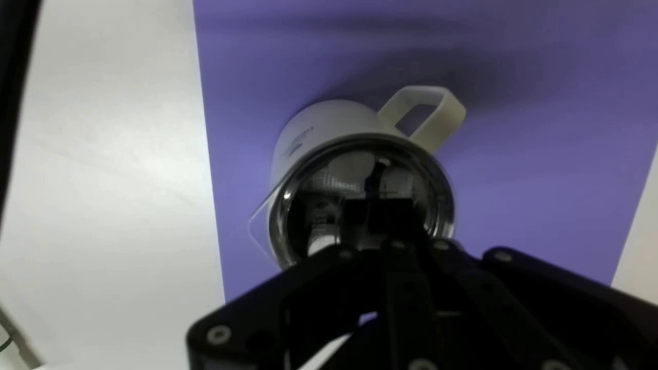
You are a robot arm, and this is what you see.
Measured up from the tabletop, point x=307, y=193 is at 79 mm.
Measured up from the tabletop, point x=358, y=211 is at 96 mm.
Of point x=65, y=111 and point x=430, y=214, point x=430, y=214 is higher.
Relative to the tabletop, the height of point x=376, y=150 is 94 mm.
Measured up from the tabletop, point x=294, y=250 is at 95 mm.
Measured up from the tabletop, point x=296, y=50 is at 0 mm.
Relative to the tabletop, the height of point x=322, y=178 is 82 mm.
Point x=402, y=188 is 80 mm above the tabletop.
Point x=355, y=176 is 88 mm above the tabletop.
